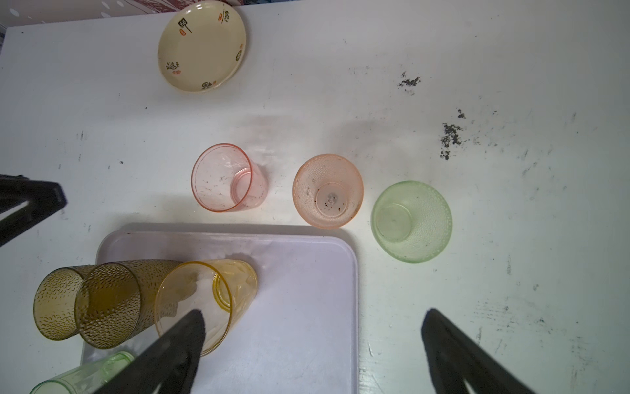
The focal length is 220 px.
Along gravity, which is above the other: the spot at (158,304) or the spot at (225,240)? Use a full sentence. Of the spot at (158,304) and the spot at (225,240), the spot at (158,304) is higher.
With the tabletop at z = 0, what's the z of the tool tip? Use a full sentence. The tool tip's height over the tabletop is 20.2 cm.
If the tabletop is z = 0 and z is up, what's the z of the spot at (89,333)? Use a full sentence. Measured up from the tabletop, the spot at (89,333) is at 9.6 cm.
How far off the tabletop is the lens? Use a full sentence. The camera is 30.3 cm above the tabletop.
